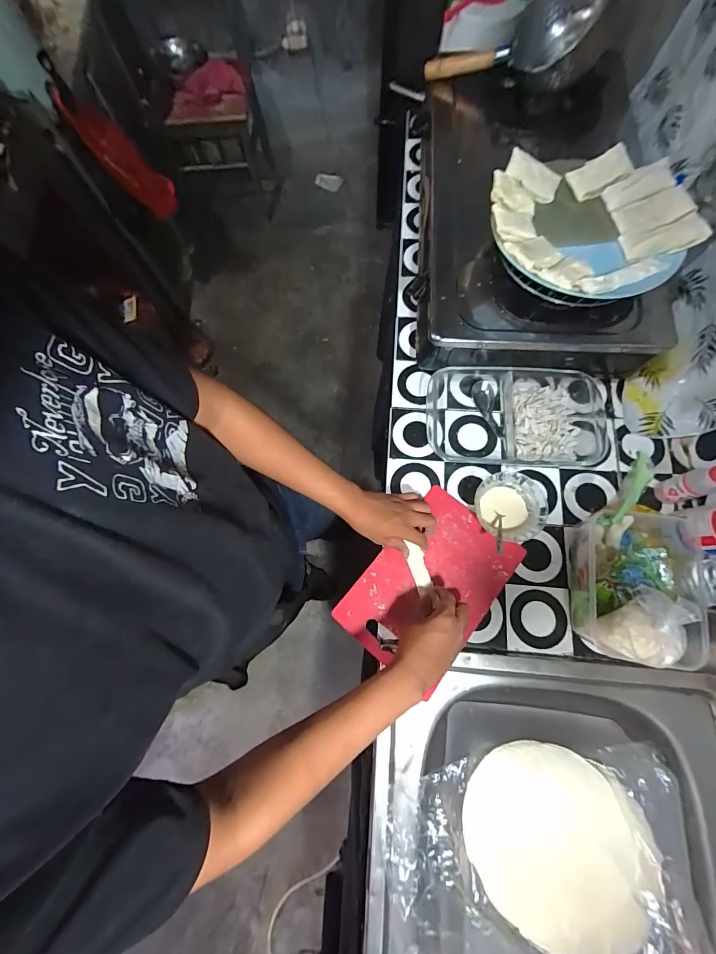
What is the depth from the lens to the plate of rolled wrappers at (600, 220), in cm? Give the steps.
Edge pixels: (490, 224), (708, 224)
Actual size across the view ≈ 32.8 cm
Size in the image = 708 - 490 = 218 px
Focal length ≈ 350 px
Distance from the camera = focal length * actual size / size in the image = 350 * 32.8 / 218 = 52.7 cm
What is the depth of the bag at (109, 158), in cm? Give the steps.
Edge pixels: (53, 85), (174, 214)
Actual size across the view ≈ 54.7 cm
Size in the image = sqrt((174 - 53)^2 + (214 - 85)^2) = 177 px
Distance from the camera = focal length * actual size / size in the image = 350 * 54.7 / 177 = 108.2 cm
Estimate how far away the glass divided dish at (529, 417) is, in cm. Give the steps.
Edge pixels: (425, 413), (607, 420)
Actual size across the view ≈ 32.1 cm
Size in the image = sqrt((607 - 425)^2 + (420 - 413)^2) = 182 px
Distance from the camera = focal length * actual size / size in the image = 350 * 32.1 / 182 = 61.7 cm
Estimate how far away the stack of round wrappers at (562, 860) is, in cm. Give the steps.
Edge pixels: (554, 744), (554, 953)
Actual size across the view ≈ 25.7 cm
Size in the image = 953 - 744 = 209 px
Distance from the camera = focal length * actual size / size in the image = 350 * 25.7 / 209 = 43.0 cm
